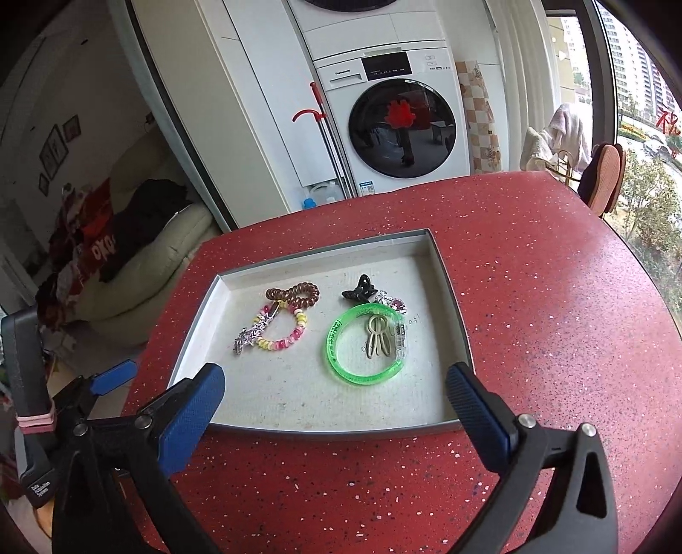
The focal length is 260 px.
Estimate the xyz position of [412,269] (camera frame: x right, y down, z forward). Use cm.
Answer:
(8.9, -2.5, 28.8)

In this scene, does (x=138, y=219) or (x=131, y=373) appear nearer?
(x=131, y=373)

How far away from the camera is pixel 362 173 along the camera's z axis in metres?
1.166

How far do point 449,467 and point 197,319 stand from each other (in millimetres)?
313

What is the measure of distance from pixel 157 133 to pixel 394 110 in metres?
1.304

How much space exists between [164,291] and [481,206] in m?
1.089

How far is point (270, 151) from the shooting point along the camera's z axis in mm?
930

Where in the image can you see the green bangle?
(341, 367)

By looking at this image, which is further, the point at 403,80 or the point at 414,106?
the point at 414,106

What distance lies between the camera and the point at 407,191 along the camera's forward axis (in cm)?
42.2

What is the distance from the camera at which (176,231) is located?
0.879 m

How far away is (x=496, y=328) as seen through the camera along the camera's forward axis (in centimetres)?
20.8

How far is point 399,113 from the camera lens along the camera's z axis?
92.7cm

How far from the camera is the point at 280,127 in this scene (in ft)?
3.420

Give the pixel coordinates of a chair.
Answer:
(605, 179)

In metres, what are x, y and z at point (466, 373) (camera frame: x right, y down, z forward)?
(0.054, 0.034, 0.093)

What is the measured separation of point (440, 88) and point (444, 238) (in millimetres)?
1003

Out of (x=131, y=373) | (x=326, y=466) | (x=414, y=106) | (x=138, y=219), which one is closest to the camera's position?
(x=326, y=466)

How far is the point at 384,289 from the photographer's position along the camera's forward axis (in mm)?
279
